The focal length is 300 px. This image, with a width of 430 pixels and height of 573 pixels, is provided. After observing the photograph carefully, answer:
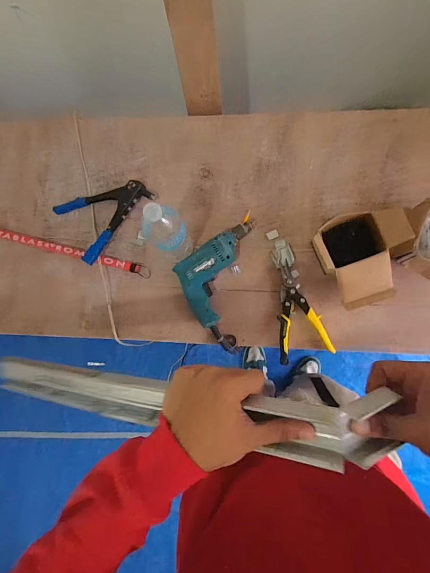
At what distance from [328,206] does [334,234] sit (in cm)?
9.9

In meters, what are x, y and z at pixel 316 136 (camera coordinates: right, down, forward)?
(0.251, -0.372, 0.743)

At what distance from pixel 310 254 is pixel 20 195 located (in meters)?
0.761

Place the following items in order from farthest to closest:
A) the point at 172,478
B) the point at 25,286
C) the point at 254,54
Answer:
the point at 254,54 → the point at 25,286 → the point at 172,478

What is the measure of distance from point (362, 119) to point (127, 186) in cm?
60.6

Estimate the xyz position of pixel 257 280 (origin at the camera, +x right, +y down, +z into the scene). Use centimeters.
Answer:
(10.4, -1.4, 73.1)

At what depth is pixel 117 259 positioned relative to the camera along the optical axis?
0.744m

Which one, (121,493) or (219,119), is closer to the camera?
(121,493)

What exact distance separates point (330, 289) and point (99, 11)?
106.6 centimetres

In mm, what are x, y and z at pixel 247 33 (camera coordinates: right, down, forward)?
(107, -825, 981)

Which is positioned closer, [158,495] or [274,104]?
[158,495]

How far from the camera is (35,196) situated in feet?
2.599

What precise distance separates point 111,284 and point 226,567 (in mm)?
594

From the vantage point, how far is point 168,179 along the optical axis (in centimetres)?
76.8

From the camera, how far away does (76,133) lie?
802mm

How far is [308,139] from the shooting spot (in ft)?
2.444

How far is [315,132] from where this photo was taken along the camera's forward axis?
2.442 feet

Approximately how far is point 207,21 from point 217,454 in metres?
0.816

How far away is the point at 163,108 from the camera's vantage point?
1100mm

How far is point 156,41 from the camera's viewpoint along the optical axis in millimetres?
1003

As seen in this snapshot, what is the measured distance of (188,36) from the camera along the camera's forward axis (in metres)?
0.666

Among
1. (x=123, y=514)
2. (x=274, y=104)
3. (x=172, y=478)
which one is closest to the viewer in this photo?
(x=123, y=514)
